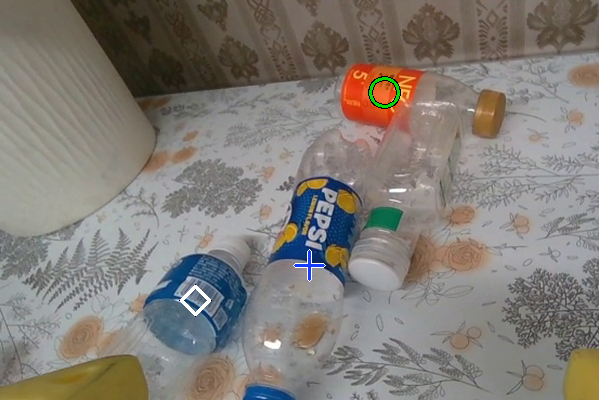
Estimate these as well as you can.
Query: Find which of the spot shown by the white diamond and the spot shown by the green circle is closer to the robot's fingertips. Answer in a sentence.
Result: Go with the spot shown by the white diamond.
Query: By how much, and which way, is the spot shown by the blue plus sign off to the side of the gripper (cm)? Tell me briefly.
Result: Looks like 2.6 cm left.
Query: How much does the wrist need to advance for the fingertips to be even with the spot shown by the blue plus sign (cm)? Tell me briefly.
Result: Estimated 16.4 cm.
